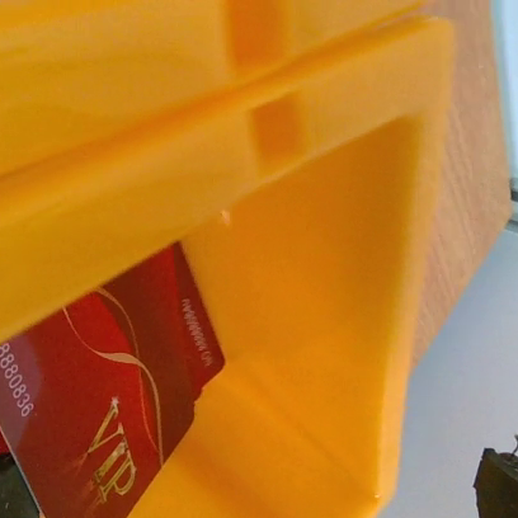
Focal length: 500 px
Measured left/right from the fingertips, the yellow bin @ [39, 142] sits 1.6 cm to the left.
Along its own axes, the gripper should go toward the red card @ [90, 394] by 3.4 cm to the left and 1.0 cm up.
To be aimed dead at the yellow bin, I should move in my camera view up.
